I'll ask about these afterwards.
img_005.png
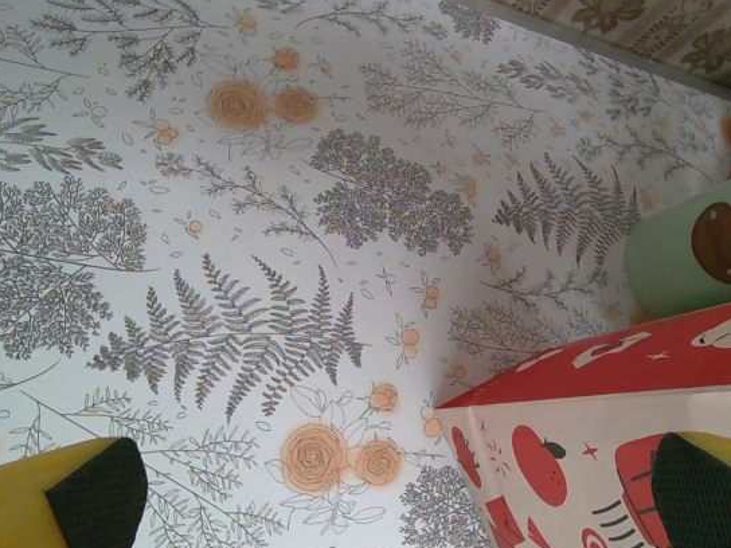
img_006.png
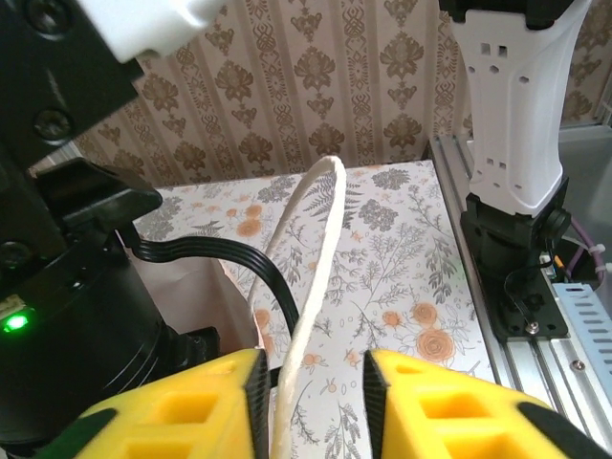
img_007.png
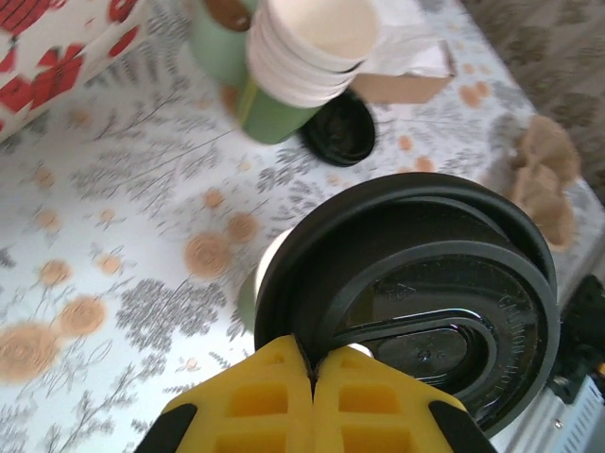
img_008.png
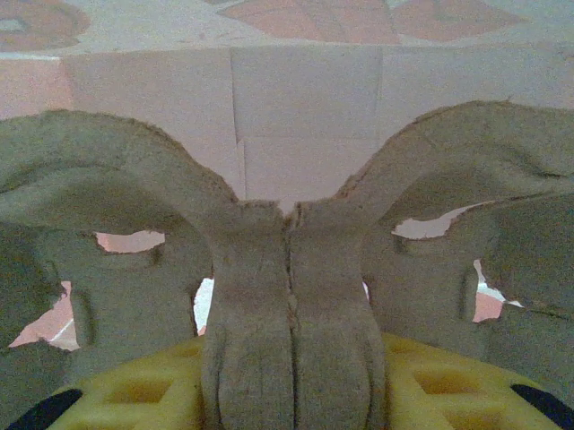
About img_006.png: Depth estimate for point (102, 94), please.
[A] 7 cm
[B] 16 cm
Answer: A
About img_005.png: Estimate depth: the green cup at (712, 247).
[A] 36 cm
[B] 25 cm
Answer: A
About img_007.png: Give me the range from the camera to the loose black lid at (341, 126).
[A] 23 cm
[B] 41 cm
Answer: B
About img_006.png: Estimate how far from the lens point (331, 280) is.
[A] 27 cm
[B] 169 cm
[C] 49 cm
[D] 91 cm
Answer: C
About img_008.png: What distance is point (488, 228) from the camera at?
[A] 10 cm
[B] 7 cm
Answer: A
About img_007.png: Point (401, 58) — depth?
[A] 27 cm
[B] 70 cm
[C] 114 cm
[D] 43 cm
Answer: D
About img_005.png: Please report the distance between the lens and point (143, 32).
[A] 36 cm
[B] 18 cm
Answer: A
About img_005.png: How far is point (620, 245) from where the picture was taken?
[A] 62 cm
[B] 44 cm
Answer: B
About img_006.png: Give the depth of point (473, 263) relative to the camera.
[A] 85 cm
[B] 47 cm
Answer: B
